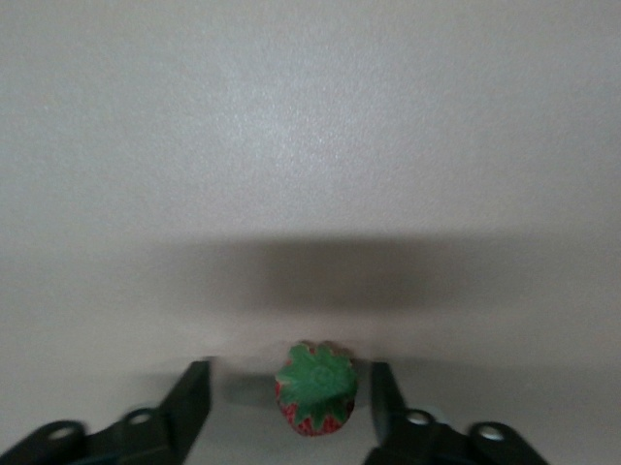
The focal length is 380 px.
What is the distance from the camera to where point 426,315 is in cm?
14.9

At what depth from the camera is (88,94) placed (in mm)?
143

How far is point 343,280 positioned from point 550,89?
10.6 centimetres

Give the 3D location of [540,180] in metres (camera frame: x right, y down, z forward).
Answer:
(0.087, -0.021, 0.142)

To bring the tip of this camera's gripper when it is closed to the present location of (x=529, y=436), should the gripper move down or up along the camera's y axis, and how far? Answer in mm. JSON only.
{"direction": "down", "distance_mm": 20}

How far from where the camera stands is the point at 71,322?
15.3 centimetres

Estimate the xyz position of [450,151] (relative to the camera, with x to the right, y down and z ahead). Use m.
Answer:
(0.052, -0.032, 0.142)

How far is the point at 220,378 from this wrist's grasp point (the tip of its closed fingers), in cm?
3.0

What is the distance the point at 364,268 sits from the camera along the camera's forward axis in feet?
0.48

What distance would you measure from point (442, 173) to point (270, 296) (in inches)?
3.24

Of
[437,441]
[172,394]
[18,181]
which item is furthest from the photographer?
[18,181]

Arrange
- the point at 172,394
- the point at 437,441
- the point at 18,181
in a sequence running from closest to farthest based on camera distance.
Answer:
the point at 437,441 → the point at 172,394 → the point at 18,181

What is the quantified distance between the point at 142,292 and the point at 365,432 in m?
0.11

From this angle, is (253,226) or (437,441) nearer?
(437,441)

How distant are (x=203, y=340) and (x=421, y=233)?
0.319ft

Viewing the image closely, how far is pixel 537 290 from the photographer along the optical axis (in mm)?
147

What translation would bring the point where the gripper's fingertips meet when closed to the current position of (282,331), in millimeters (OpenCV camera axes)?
(-2, -24, -13)

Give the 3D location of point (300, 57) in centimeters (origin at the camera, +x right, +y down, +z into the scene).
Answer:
(-0.5, -6.7, 14.0)

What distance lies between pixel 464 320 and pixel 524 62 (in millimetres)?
100

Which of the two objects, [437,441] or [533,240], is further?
[533,240]

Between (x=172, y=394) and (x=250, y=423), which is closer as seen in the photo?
(x=172, y=394)

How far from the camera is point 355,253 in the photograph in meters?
0.15

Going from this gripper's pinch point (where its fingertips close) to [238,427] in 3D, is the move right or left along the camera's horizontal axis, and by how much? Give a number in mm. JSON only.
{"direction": "left", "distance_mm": 21}

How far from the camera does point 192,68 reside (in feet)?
0.46

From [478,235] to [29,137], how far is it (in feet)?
0.59

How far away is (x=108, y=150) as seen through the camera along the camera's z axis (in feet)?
0.48

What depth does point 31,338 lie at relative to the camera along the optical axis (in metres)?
0.15
